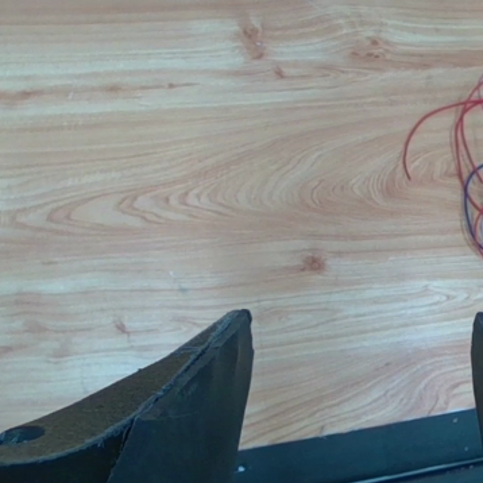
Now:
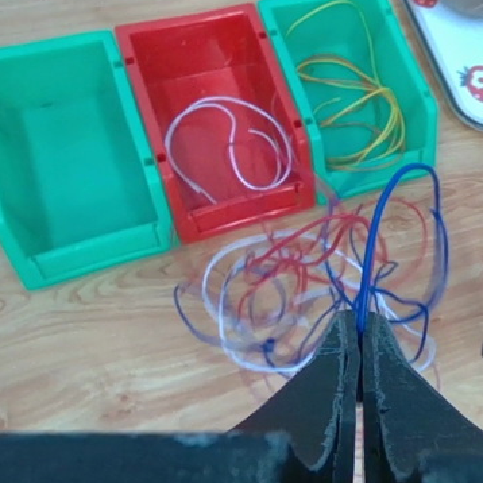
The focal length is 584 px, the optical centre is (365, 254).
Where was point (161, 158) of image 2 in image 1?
out of view
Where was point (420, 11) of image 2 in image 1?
out of view
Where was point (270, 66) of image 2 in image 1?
out of view
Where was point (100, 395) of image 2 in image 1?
[352, 34]
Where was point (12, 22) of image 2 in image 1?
out of view
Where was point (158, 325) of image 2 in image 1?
out of view
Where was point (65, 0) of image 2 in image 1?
out of view
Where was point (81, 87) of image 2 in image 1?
out of view
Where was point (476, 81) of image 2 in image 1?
out of view
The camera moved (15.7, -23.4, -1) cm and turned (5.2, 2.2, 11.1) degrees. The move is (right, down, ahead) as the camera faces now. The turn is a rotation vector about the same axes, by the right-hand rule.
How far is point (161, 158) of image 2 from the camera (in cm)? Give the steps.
In image 1: out of view, so can't triangulate
Estimated depth ≈ 45.1 cm
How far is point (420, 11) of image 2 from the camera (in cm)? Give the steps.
In image 1: out of view, so can't triangulate
Estimated depth ≈ 63.6 cm
